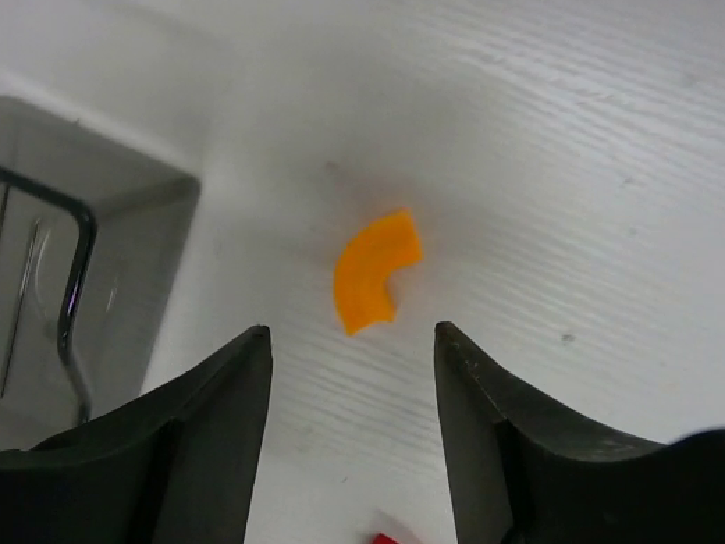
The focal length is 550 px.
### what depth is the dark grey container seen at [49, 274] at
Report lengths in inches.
7.9 in

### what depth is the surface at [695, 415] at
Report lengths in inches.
7.0 in

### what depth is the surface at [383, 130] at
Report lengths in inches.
6.6 in

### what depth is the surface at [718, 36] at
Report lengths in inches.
5.8 in

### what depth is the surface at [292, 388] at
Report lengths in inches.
7.8 in

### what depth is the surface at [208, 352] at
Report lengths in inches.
7.9 in

